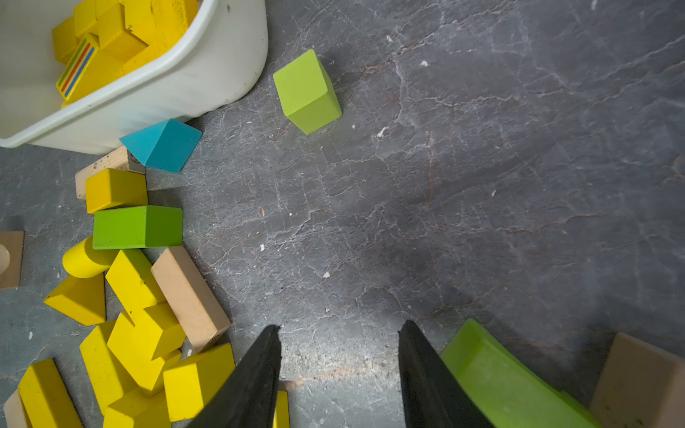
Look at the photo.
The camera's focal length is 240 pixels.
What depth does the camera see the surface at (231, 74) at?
Around 0.162 meters.
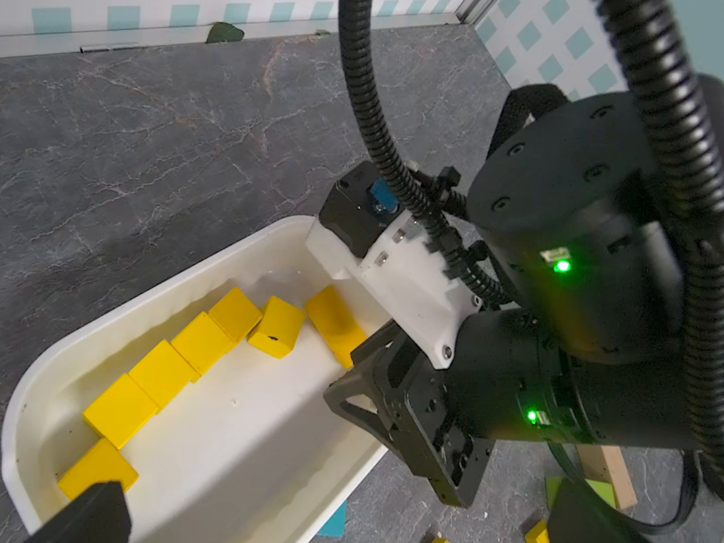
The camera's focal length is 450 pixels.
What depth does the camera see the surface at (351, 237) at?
Around 0.211 meters.
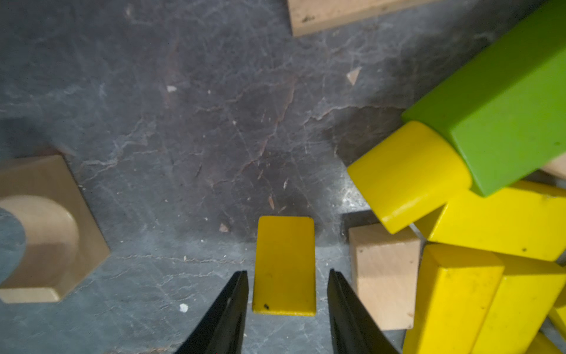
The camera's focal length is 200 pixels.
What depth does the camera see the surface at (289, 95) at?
Around 0.081 meters.
